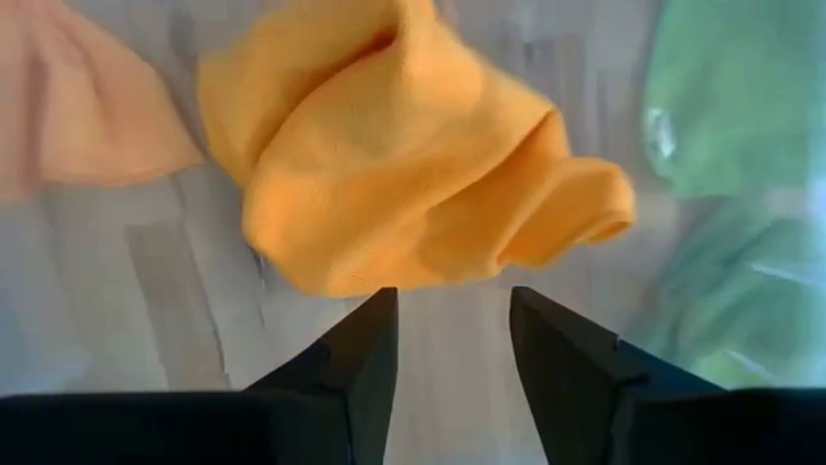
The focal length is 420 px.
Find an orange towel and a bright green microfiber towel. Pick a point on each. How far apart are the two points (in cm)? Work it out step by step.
Orange towel: at (394, 154), depth ≈ 18.4 cm
Bright green microfiber towel: at (736, 91), depth ≈ 26.0 cm
Gap in the image plane ≈ 21.6 cm
Depth gap = 26.0 - 18.4 = 7.6 cm
Straight-line distance = sqrt(gap in the image plane^2 + depth gap^2) = sqrt(21.6^2 + 7.6^2) = 22.9 cm
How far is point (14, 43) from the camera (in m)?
0.218
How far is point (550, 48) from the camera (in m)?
0.254
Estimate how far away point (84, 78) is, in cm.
23.1
